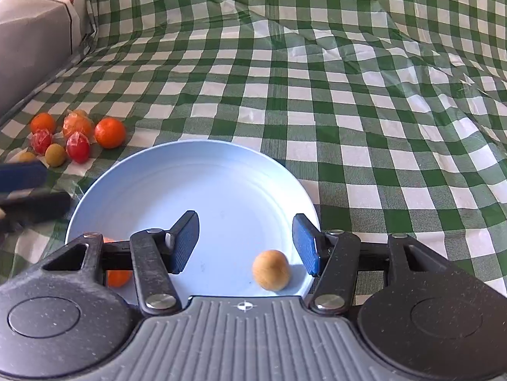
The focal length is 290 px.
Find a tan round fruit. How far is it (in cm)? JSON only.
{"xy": [271, 269], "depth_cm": 17.9}
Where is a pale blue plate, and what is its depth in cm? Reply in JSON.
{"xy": [211, 185], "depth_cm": 26.2}
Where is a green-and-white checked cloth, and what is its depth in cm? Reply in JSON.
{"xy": [326, 66], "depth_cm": 44.6}
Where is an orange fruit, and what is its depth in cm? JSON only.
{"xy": [118, 277], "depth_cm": 17.2}
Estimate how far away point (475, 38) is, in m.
0.46
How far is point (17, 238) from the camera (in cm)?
20.6
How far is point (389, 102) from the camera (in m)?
0.37
